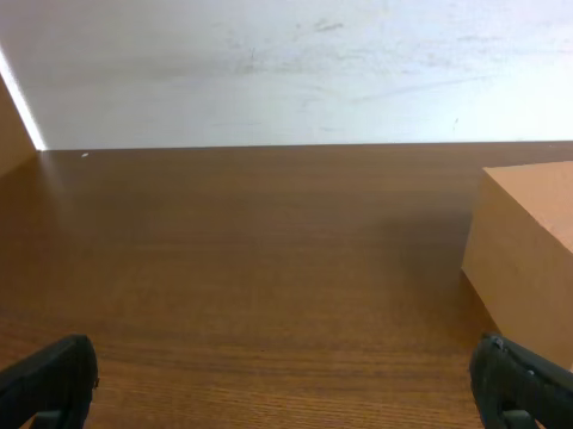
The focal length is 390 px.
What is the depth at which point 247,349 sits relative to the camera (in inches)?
11.58

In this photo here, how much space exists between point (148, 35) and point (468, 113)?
1.594 ft

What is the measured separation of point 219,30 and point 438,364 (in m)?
0.510

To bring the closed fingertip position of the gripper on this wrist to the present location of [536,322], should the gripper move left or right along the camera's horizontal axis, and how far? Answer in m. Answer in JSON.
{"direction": "right", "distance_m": 0.158}

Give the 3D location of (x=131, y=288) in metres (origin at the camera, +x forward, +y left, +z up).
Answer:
(0.365, 0.146, -0.070)

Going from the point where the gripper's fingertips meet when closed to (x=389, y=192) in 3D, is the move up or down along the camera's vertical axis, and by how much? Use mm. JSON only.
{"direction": "up", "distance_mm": 61}

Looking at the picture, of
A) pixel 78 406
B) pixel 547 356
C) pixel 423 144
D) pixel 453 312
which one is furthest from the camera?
pixel 423 144

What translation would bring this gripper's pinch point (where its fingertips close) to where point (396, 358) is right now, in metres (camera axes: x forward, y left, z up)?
(0.182, -0.080, -0.069)

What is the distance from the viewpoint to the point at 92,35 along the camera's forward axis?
586mm

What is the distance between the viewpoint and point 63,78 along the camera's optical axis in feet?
2.078

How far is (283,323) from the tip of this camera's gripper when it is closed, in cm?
22.6

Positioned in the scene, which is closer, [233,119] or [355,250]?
[355,250]

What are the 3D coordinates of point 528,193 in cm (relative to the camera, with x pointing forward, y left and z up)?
(26.0, -16.4, 1.4)

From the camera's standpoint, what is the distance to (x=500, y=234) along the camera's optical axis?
0.277 m

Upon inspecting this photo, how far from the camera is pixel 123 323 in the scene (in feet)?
1.077

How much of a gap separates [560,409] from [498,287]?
24.8cm

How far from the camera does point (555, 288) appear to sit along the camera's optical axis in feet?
0.721

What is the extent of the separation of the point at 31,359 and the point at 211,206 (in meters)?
0.411

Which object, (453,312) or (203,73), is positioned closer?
(453,312)

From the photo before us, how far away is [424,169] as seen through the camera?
1.708ft

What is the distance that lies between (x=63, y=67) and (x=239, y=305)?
53.3 cm

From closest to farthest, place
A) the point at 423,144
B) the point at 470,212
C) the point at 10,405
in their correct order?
1. the point at 10,405
2. the point at 470,212
3. the point at 423,144

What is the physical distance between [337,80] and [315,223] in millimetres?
249

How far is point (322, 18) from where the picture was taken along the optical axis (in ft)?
1.726

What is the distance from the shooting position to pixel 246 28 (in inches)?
21.57

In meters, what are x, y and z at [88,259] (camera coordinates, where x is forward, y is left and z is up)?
(0.412, 0.211, -0.048)

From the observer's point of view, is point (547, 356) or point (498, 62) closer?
point (547, 356)
